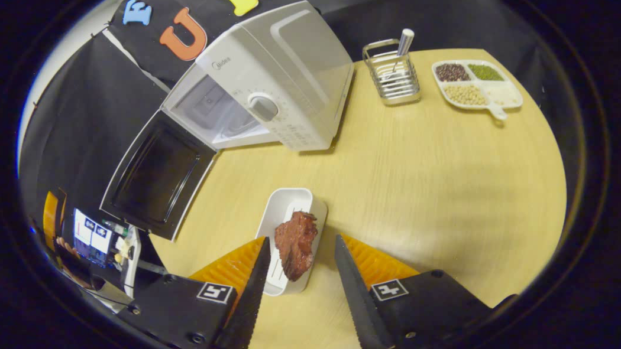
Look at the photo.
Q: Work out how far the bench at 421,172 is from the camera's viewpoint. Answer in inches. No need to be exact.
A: 8 in.
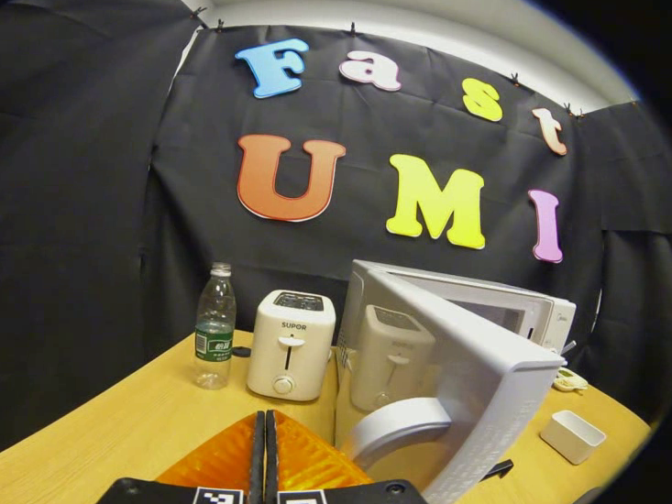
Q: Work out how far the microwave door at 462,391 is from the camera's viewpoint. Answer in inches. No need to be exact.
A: 4 in.
